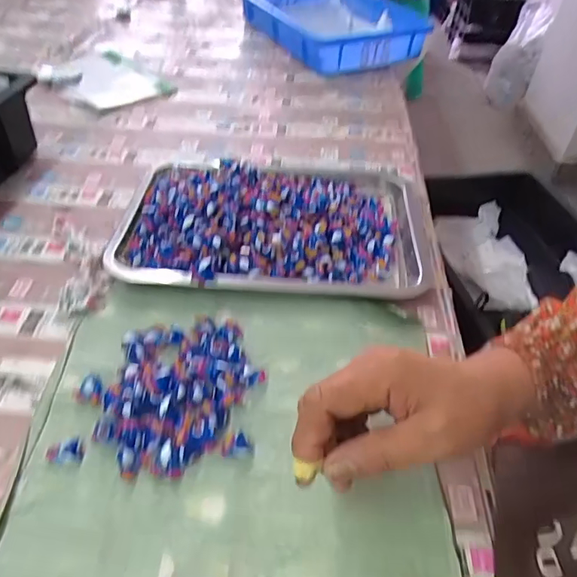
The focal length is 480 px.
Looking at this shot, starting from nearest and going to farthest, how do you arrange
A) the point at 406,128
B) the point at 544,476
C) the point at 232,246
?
the point at 544,476, the point at 232,246, the point at 406,128

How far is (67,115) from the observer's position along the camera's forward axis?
2.249 feet

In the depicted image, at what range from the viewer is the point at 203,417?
0.337 meters

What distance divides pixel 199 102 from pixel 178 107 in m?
0.036

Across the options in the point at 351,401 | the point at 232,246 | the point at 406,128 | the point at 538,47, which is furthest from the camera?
the point at 538,47

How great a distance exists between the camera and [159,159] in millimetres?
614

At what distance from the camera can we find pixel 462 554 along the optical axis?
297 millimetres

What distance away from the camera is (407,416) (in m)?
0.276

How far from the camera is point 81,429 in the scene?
0.346 m

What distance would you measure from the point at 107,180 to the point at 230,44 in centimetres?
46.3

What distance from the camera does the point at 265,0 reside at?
0.885 metres

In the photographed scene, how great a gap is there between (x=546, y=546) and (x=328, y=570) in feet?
0.401

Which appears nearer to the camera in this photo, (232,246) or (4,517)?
(4,517)

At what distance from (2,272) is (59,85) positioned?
1.339 ft

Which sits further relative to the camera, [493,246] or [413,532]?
[493,246]

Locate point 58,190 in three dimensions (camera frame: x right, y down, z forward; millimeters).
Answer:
(-269, -114, 558)

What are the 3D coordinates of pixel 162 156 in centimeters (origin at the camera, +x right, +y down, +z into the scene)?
(-16.4, -17.2, 62.0)

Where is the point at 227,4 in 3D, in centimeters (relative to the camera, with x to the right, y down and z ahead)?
(-13.7, -63.3, 106.5)

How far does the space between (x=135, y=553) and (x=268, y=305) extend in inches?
8.55

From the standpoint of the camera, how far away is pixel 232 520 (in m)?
0.307

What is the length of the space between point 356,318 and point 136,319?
7.70 inches

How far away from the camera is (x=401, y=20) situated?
784mm

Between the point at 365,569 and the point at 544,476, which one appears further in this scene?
the point at 544,476
